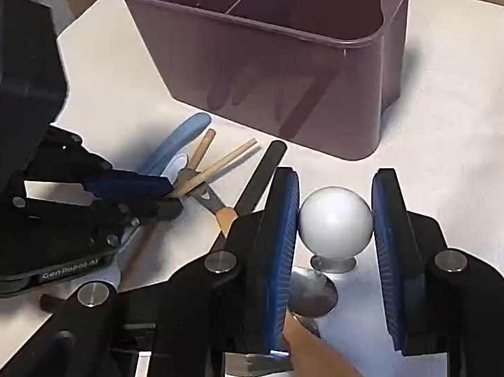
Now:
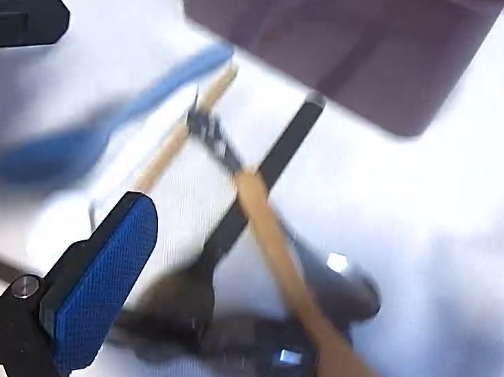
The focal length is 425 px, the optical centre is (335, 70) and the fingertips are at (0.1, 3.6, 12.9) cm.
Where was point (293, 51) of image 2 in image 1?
[255, 110]
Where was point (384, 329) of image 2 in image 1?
[347, 320]
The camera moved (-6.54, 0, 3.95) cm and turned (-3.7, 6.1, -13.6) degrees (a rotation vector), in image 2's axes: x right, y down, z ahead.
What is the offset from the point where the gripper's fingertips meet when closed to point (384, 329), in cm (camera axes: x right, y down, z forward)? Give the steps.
In image 1: (347, 320)
Lens distortion: too large to triangulate
Depth by eye ≈ 16.0 cm
Right of the camera ≈ 2.1 cm
Down from the camera ≈ 11.3 cm
From the fingertips = (right, down, depth) − fingertips = (2.1, 11.3, 16.0) − (0.1, 3.6, 12.9) = (2.0, 7.7, 3.1) cm
Between the fingers? no
